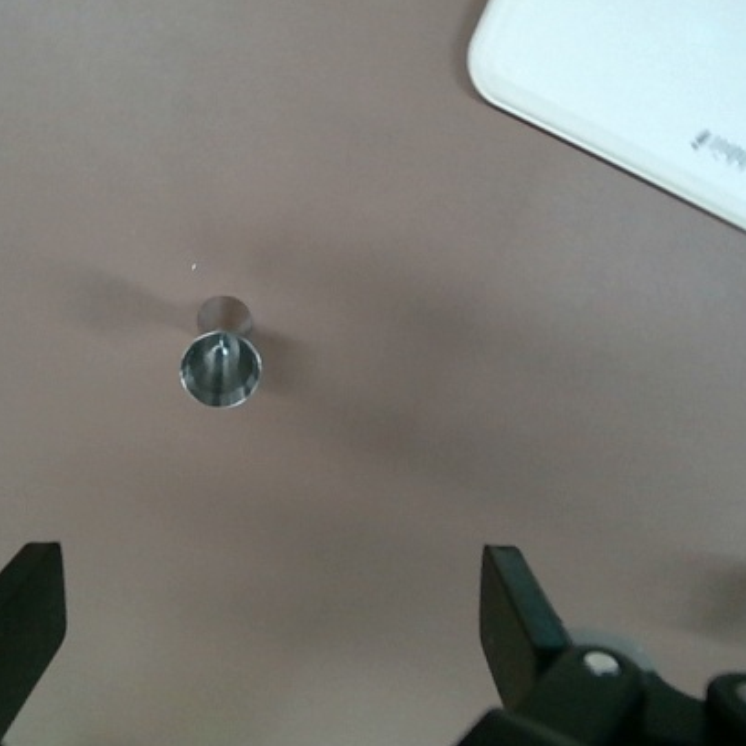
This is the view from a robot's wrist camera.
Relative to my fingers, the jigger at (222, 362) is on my left.
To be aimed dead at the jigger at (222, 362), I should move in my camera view up.
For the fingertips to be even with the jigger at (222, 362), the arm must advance twenty-six centimetres.
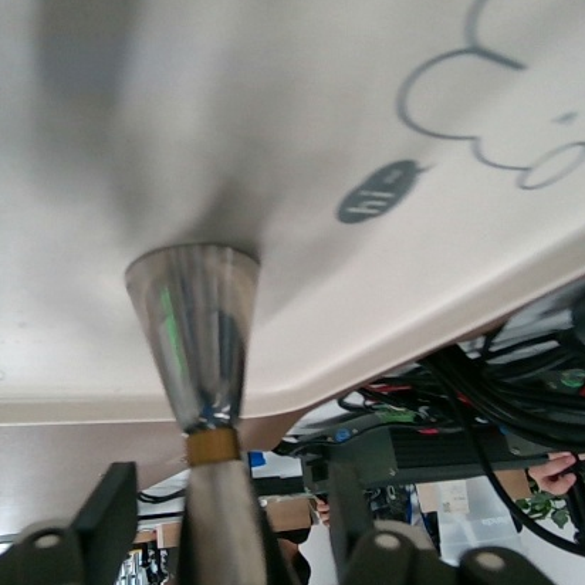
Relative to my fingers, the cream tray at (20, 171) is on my left.
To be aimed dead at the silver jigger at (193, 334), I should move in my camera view up.
